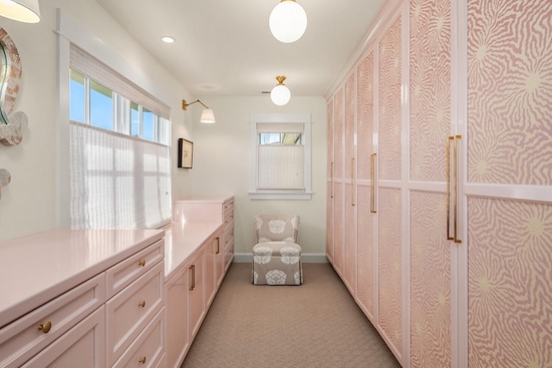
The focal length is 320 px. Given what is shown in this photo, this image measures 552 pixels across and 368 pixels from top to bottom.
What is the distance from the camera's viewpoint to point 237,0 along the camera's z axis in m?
2.22

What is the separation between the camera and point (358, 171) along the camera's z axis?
3061 mm

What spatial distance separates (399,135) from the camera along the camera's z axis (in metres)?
2.10

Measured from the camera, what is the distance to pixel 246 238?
4886mm

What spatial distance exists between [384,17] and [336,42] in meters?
0.69

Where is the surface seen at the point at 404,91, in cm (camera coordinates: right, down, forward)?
(80, -57, 201)

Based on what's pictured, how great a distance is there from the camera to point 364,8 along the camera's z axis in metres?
2.37

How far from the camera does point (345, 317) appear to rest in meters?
2.95

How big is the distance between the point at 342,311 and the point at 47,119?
2.84 m

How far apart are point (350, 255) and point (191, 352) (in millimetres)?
1857

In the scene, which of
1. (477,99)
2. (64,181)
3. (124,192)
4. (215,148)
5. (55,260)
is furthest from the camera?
(215,148)

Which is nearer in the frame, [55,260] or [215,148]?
[55,260]

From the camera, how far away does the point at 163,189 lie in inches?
137

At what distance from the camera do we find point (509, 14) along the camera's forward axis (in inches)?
45.1

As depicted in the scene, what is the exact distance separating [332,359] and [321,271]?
7.19 ft

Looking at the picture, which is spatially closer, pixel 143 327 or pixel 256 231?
pixel 143 327

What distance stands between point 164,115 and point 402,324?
3.08m

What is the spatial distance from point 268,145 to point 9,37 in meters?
3.72

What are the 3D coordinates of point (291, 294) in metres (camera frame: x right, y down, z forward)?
(0.17, 1.24, 3.53)

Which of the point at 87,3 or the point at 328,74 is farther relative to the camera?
the point at 328,74

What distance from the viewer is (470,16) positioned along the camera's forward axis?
1360mm

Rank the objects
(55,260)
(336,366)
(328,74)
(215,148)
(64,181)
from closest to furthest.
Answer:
(55,260)
(64,181)
(336,366)
(328,74)
(215,148)

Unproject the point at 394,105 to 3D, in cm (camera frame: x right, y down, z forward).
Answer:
(80, -53, 218)
